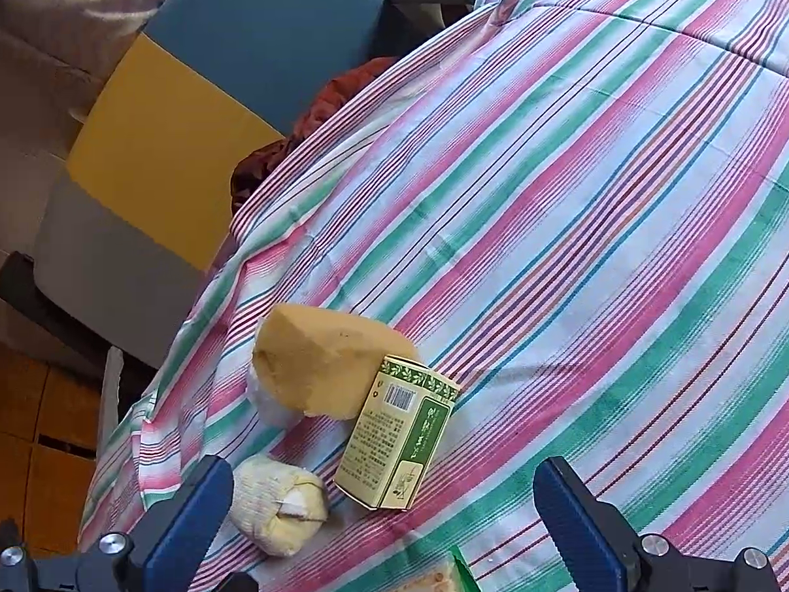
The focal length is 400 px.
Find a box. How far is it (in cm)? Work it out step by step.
Pixel: (398, 437)
Edges: (366, 508), (424, 366)
Span in the image = √((424 − 366)² + (508 − 366)²) = 153 px
Actual span ≈ 7.1 cm
Depth = focal length × actual span ÷ span in the image = 400 × 7.1 ÷ 153 = 18.6 cm
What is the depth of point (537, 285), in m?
0.191
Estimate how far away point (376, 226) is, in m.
0.288
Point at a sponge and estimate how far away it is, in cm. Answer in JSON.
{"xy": [326, 365], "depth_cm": 16.9}
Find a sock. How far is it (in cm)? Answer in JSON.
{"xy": [280, 503], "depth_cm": 19.9}
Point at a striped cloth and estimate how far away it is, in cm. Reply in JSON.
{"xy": [646, 215], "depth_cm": 15.8}
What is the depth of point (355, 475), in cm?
18.5
